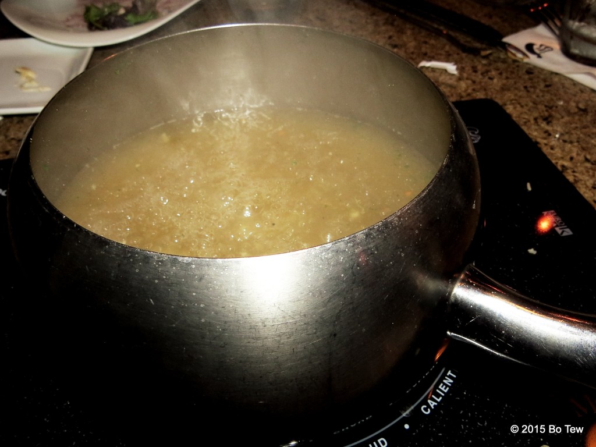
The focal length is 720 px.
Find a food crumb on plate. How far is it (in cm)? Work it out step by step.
Position in the image: (29, 80)
Edge pixels: (16, 68), (46, 91)
Size in pixels = sqrt((46 - 16)^2 + (91 - 68)^2) = 38 px
Real size: about 2.5 cm
Distance = focal length * real size / size in pixels = 720 * 2.5 / 38 = 47.4 cm
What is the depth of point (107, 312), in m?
0.236
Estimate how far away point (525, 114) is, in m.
0.438
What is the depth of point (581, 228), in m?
0.349
